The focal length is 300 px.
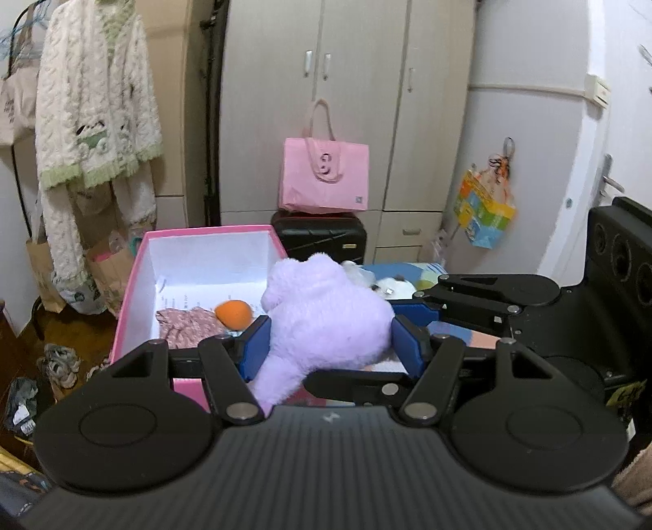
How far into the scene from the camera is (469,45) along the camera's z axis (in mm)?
1016

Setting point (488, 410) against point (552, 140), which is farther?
point (552, 140)

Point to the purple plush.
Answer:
[327, 319]

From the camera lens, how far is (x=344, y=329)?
0.454ft

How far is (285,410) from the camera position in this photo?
0.061 metres

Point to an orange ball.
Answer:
[232, 315]

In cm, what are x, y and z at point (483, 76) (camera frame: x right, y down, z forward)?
(68.1, -77.8, 106.0)

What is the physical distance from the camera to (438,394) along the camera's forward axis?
6.6 cm

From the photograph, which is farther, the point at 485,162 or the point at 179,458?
the point at 485,162

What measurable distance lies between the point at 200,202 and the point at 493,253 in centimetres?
129.0

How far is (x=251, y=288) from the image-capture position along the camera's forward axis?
0.498 metres

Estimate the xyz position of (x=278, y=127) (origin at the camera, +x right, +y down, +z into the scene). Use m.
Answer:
(-0.188, -0.462, 1.051)

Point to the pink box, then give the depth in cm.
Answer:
(135,286), 31.6 cm

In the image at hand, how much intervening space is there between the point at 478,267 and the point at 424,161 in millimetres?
515

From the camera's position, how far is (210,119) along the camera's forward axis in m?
1.151

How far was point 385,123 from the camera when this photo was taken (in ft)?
3.726

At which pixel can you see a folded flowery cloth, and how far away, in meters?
(187,331), 0.321 meters

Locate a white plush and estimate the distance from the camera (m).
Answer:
(397, 288), 0.442 m

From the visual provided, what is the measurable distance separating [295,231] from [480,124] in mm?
913

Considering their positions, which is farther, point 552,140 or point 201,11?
point 201,11

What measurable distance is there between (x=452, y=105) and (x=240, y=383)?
1.396 m

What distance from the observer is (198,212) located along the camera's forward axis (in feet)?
4.330
